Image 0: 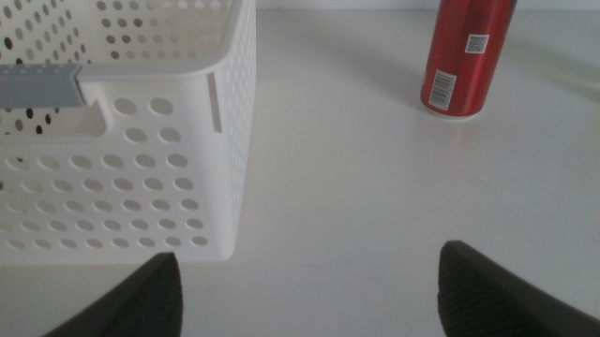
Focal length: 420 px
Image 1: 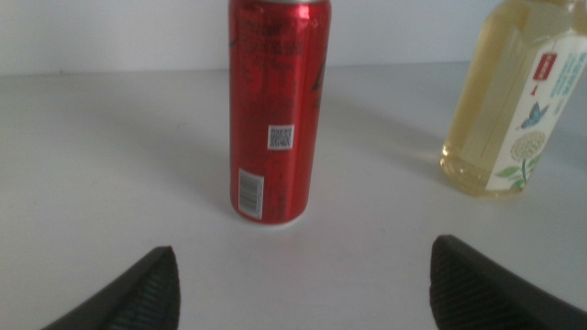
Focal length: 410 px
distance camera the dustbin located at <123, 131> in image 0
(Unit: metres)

0.203 m

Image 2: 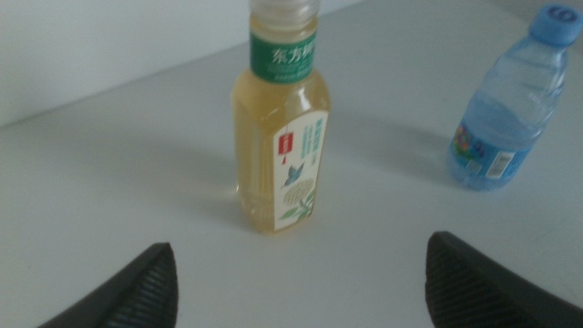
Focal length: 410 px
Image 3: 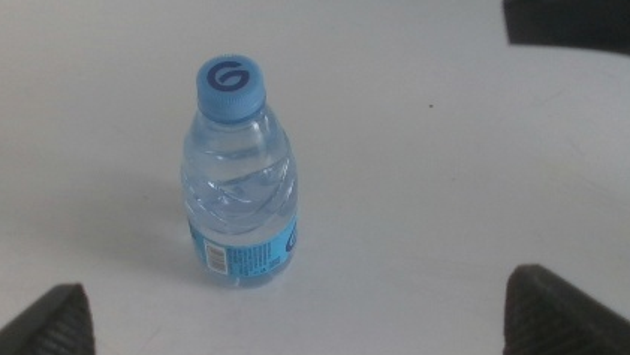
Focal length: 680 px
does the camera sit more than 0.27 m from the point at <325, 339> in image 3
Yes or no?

yes

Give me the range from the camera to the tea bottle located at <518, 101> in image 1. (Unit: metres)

0.291 m

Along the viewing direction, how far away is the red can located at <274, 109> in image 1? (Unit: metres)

0.223 m

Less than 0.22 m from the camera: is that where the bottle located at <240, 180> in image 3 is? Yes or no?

no

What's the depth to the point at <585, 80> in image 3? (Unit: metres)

0.538 m

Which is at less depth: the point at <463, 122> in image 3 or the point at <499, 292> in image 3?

the point at <499, 292> in image 3

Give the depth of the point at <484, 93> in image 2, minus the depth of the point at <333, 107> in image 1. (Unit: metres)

-0.090 m

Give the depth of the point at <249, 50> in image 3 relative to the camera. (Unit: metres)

0.551 m

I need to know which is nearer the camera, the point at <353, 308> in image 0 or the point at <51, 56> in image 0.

the point at <353, 308> in image 0

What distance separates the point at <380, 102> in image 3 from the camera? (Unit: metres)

0.522 m

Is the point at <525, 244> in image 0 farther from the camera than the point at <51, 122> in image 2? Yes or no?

no

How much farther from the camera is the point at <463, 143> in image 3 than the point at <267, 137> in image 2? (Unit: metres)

0.233 m

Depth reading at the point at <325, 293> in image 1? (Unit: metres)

0.244 m

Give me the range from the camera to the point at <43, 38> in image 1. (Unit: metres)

0.445 m

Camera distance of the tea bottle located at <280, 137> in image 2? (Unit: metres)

0.269 m

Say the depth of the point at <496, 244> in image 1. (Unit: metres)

0.295 m

